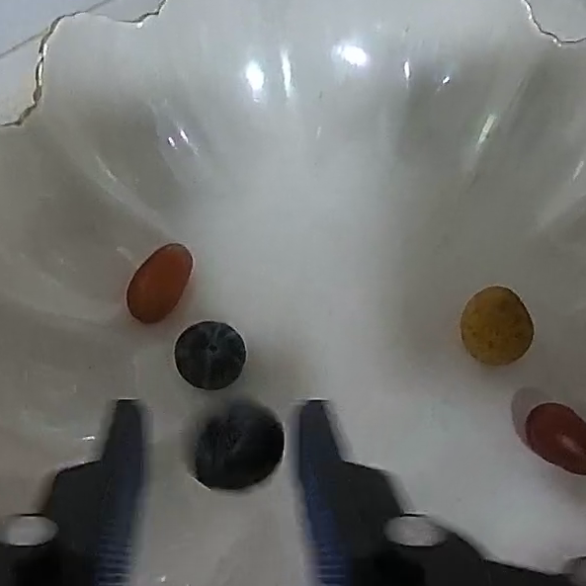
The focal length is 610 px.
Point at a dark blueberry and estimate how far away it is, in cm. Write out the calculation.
Location: (239, 441)
Edge pixels: (234, 491), (242, 399)
Size in the image = √((242 − 234)² + (491 − 399)²) = 92 px
Real size ≈ 1.9 cm
Depth = focal length × real size / size in the image = 610 × 1.9 / 92 = 12.6 cm
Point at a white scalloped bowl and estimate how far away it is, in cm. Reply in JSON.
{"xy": [361, 146], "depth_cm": 24.3}
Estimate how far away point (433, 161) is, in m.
0.241
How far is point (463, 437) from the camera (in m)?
0.187
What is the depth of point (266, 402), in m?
0.195
